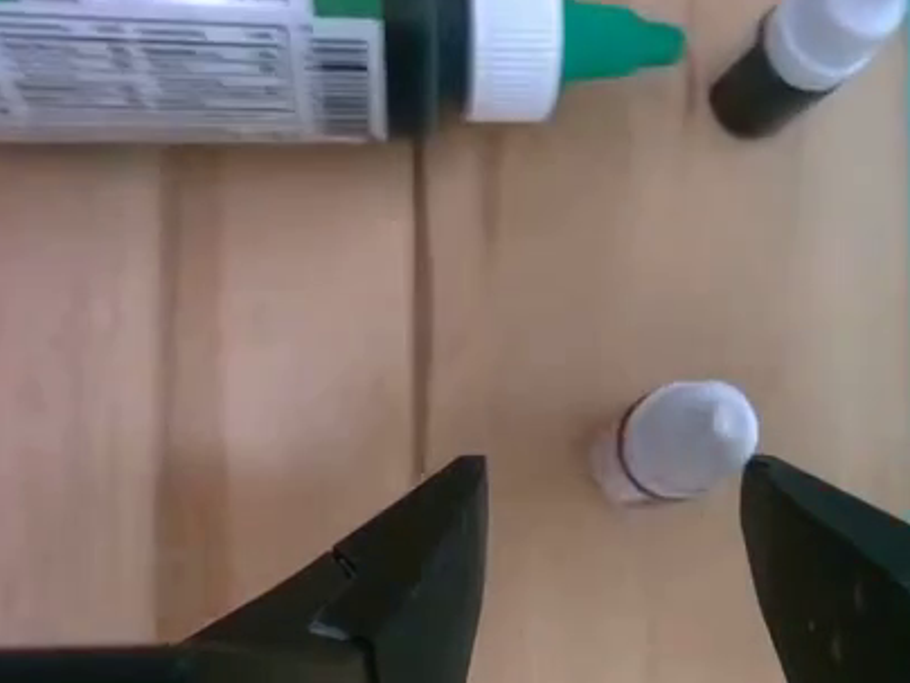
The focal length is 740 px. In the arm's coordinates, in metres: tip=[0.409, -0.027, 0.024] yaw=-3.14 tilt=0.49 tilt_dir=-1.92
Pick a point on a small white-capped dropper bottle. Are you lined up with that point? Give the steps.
Small white-capped dropper bottle: pixel (676, 440)
Where the gripper would land: (589, 486)
Gap right in the picture ≈ 0.008 m
Gap up in the picture ≈ 0.008 m
Picture right, in the arm's axes = (cos(yaw), sin(yaw)) = (cos(-3.14), sin(-3.14)) = (-1.000, -0.002)
Picture up, in the arm's axes = (-sin(yaw), cos(yaw)) = (0.002, -1.000)
Move = gap right × picture right + gap up × picture up = 0.008 × (-1.000, -0.002) + 0.008 × (0.002, -1.000) = (-0.008, -0.008) m
New position = tip + move = (0.409, -0.027) + (-0.008, -0.008) = (0.401, -0.035) m
Distance to move = √((-0.008)² + (-0.008)²) = 0.011 m
Lined up (within 0.02 m)? 0.011 < 0.02, so yes
